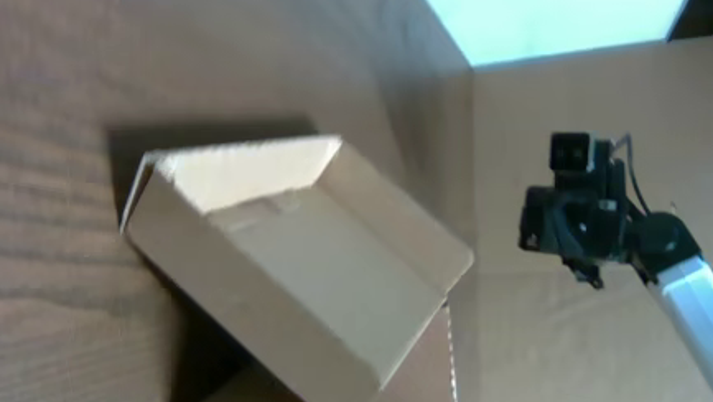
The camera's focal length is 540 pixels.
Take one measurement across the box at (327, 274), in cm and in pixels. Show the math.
Real size ≈ 16.0 cm
Edges: (185, 150), (410, 347)
Size in pixels = √((410 − 185)² + (347 − 150)²) = 299 px
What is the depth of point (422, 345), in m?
0.42
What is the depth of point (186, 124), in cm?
29.1
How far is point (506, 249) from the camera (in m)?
1.07
